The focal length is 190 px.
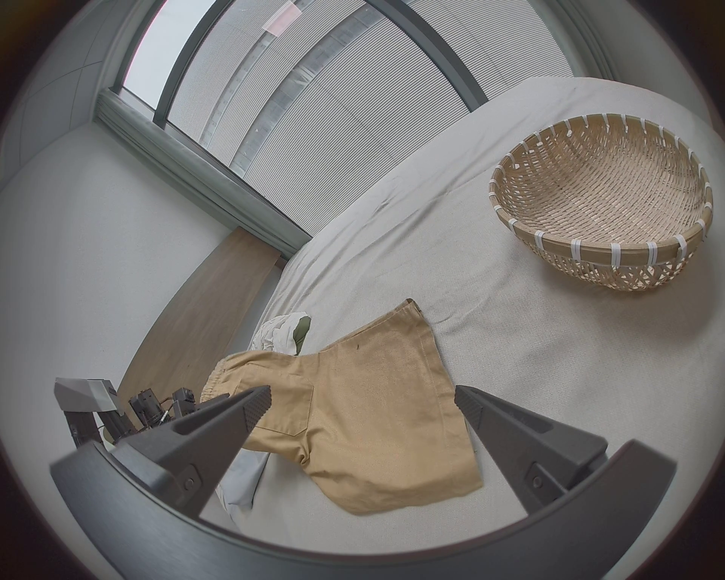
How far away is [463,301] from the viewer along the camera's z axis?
0.757 ft

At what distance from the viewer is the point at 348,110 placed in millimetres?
836

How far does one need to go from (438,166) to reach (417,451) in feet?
2.253

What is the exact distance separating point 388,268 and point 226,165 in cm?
145.9

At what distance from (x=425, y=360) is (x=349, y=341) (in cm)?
16.4

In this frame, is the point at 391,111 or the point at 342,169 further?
the point at 342,169

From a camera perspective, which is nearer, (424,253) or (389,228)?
(424,253)

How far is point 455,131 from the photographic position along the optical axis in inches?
24.39

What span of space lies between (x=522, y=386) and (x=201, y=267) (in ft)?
4.502

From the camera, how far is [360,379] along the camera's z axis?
288 millimetres

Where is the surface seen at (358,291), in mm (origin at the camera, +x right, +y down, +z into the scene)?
(-8, 2, 442)

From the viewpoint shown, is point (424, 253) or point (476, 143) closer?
point (424, 253)

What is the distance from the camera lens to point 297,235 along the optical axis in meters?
1.321

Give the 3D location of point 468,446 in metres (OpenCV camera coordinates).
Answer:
(0.098, 0.144, 0.136)

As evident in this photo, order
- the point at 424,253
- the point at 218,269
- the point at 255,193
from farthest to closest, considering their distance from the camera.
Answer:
the point at 255,193, the point at 218,269, the point at 424,253

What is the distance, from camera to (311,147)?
99.0 cm

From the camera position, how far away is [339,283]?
53.7cm

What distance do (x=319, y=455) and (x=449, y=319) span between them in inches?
10.23

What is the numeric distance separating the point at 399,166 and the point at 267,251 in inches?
41.62

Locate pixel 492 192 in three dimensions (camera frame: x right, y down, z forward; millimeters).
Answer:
(152, -114, 186)

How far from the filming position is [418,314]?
10.18 inches

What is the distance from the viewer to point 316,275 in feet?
2.327

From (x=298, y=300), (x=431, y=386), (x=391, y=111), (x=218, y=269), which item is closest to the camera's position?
(x=431, y=386)
